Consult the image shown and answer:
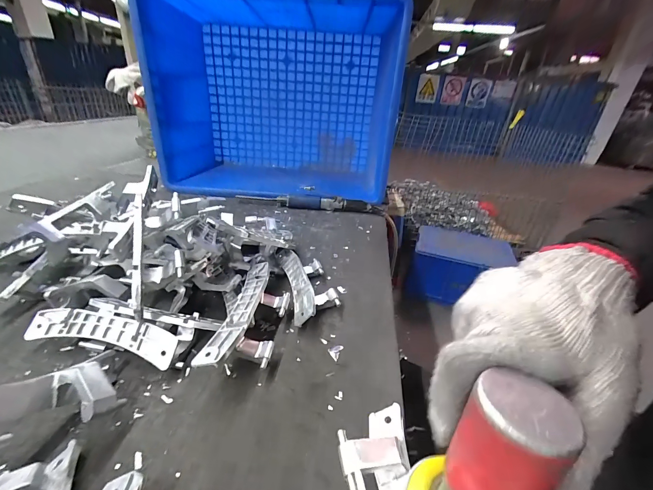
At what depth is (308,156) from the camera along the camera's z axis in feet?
3.104

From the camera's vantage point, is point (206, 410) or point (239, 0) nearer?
point (206, 410)

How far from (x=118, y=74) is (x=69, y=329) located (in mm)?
865

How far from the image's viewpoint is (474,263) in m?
1.620

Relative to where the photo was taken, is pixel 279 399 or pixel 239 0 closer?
pixel 279 399

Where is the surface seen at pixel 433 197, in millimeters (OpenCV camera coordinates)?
(835, -367, 2275)

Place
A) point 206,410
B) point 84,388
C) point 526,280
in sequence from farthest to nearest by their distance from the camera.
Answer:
1. point 206,410
2. point 84,388
3. point 526,280

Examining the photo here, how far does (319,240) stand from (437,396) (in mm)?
404

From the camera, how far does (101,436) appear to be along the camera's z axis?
0.229 metres

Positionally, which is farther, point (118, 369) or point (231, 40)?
point (231, 40)

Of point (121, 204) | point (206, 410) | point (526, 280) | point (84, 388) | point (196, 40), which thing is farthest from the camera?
point (196, 40)

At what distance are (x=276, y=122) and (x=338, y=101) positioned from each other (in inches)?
7.87

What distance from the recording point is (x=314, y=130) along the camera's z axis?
923mm

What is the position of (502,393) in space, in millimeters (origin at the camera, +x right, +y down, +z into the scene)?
(81, 68, 134)

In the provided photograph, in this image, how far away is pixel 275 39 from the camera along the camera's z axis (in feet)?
2.566

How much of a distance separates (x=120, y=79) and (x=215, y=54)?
292 millimetres

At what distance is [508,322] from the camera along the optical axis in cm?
16.1

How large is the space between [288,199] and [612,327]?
0.593 metres

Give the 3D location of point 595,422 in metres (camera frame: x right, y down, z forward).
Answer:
(0.126, 0.083, 0.137)

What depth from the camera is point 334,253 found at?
1.690ft

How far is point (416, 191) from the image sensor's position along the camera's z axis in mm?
2232

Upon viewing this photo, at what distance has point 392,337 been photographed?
1.134 ft

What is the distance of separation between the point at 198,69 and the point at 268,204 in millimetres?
463
